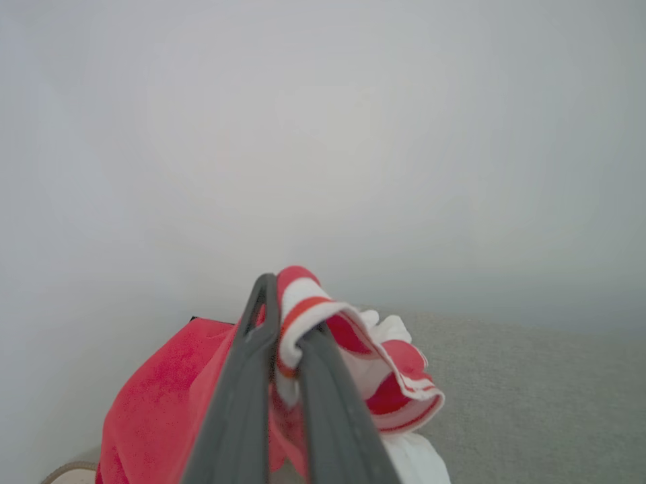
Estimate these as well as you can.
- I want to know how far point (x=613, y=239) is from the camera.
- 14.4 in.
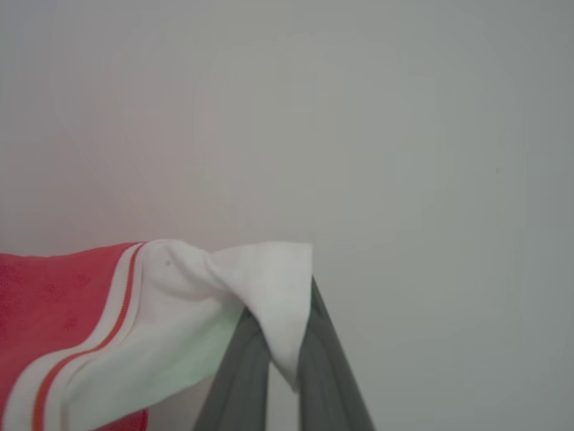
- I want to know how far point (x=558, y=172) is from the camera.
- 9.0 in.
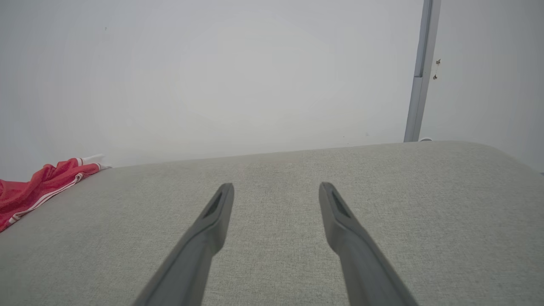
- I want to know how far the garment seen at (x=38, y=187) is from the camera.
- 18.8 in.
